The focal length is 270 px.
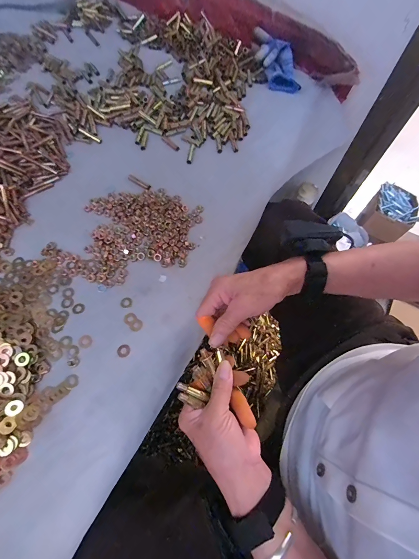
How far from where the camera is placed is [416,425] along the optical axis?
8.59 inches

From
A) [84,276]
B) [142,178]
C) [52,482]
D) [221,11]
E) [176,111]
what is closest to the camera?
[52,482]

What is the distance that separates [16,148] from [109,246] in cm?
25.8

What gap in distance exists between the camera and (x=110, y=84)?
0.628m

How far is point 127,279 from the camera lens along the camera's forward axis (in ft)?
1.358

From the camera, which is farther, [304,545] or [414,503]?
[304,545]

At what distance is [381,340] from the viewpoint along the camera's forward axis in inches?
18.57

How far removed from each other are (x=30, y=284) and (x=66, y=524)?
30.3 cm

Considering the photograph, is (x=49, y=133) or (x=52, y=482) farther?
(x=49, y=133)

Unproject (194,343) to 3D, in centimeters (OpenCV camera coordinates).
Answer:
(-2.1, 9.2, 38.9)

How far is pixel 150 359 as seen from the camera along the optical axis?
0.369 meters

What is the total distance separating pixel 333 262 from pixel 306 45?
0.578 m

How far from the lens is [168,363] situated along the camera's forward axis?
0.372 metres

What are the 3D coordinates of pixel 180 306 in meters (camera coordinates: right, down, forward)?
(-0.042, 0.040, 0.403)

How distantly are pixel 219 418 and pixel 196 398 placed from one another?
0.112ft

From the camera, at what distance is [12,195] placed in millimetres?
455

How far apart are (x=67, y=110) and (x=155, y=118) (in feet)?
0.625

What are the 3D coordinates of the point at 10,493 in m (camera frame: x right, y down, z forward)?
(-0.221, 0.236, 0.302)

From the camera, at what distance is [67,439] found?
1.061 feet

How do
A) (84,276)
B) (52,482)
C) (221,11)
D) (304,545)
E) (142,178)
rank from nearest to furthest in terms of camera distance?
1. (304,545)
2. (52,482)
3. (84,276)
4. (142,178)
5. (221,11)

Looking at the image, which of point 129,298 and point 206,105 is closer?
point 129,298

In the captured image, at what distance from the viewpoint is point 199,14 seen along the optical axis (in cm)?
70.7

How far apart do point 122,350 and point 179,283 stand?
4.90 inches
